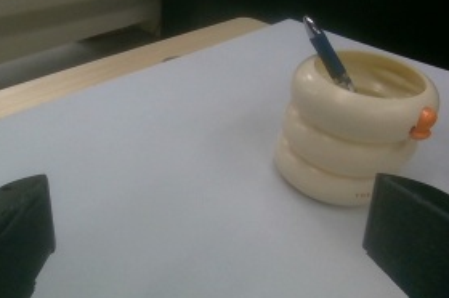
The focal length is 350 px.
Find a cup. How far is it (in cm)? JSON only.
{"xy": [353, 132], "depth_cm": 23.5}
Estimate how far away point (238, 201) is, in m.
0.29
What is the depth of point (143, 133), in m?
0.36
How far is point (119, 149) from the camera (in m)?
0.34
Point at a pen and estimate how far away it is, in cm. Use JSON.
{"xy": [334, 66], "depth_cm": 27.1}
